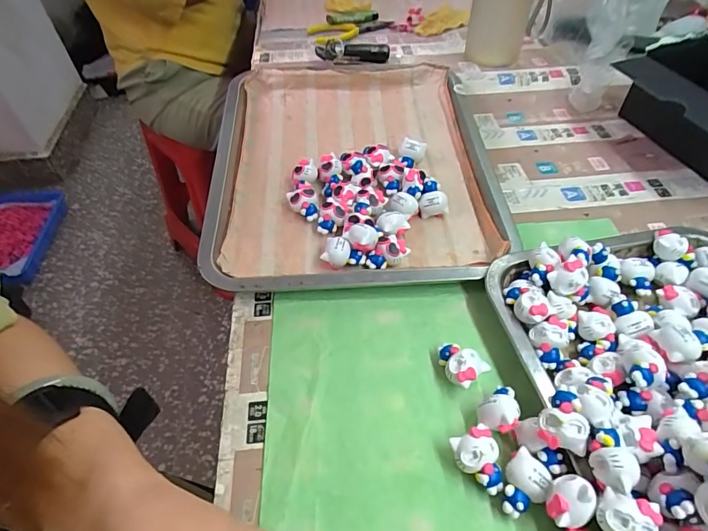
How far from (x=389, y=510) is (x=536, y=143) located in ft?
1.33

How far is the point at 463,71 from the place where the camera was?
562 millimetres

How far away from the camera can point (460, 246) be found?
38.4 centimetres

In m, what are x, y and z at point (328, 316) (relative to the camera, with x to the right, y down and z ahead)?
(-0.020, 0.039, 0.336)

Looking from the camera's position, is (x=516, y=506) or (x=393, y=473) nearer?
(x=516, y=506)

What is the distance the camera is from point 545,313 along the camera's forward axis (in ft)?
0.97

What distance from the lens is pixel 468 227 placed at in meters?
0.40

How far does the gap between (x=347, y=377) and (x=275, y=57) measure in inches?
19.32

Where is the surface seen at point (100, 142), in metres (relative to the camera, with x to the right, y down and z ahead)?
(-1.146, -0.555, 1.992)

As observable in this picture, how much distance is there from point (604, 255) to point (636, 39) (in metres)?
0.38

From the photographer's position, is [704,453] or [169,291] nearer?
[704,453]

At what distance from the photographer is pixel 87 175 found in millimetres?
1797

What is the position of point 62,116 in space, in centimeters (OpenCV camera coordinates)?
(-127.3, -65.1, 192.3)

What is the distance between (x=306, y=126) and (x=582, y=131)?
0.32 metres

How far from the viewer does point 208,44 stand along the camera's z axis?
0.90 metres

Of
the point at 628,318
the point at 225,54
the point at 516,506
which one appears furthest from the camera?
the point at 225,54

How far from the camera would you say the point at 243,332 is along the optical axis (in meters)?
0.33

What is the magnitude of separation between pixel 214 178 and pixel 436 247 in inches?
8.66

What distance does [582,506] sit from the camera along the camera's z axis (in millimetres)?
220

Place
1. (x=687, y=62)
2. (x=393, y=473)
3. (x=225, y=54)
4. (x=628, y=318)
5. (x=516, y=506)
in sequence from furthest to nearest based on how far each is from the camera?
(x=225, y=54)
(x=687, y=62)
(x=628, y=318)
(x=393, y=473)
(x=516, y=506)

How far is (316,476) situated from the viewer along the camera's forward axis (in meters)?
0.26

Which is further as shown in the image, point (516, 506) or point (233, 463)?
point (233, 463)

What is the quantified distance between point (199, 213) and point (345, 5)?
64.5cm
